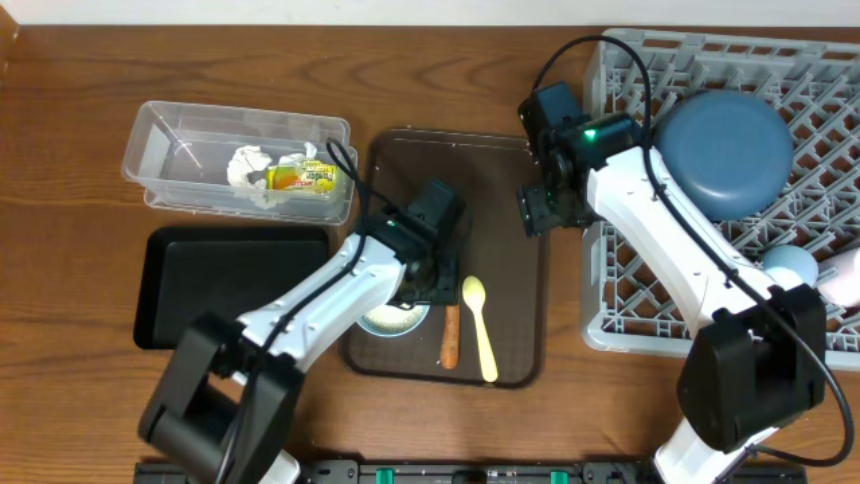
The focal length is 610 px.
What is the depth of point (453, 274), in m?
0.78
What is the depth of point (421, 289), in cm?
73.6
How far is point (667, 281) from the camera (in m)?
0.51
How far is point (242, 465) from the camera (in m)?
0.44
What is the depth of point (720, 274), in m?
0.47
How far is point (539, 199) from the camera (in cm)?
75.3
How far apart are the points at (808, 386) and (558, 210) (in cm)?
32.2
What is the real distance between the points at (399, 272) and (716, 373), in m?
0.28
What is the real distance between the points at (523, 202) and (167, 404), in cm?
48.0
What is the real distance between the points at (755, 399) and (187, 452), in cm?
42.1
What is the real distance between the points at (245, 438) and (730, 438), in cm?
36.0
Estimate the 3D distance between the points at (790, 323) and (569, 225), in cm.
31.1
